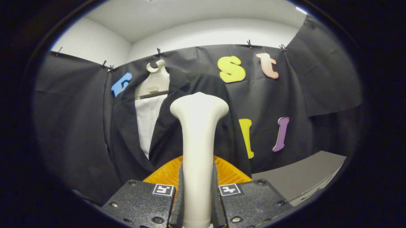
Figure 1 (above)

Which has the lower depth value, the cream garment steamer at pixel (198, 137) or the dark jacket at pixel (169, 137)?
The cream garment steamer
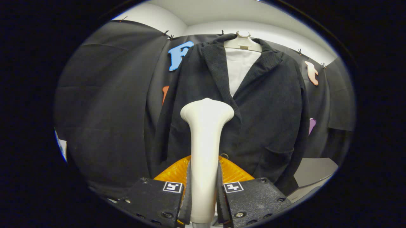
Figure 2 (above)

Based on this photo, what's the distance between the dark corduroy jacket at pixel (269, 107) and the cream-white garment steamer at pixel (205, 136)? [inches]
6.8 inches
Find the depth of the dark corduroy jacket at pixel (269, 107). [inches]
7.9 inches
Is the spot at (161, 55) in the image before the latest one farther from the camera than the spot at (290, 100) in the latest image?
Yes
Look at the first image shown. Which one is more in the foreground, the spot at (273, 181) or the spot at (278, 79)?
The spot at (273, 181)
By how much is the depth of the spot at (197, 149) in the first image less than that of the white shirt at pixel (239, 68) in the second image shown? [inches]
5.1 inches
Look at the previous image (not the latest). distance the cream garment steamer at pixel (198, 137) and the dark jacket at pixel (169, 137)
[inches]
6.0 inches
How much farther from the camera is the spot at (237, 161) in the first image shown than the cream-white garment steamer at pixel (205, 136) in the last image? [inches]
5.2 inches
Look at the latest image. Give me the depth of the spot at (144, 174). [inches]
29.2 inches
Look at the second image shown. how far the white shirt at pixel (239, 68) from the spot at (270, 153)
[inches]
10.4 inches
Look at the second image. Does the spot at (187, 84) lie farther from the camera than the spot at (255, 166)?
Yes
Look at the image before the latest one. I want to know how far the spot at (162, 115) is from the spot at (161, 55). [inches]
35.0 inches
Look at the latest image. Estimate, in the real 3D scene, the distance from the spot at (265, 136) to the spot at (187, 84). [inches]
9.7 inches
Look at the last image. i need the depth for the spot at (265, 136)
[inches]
7.8 inches
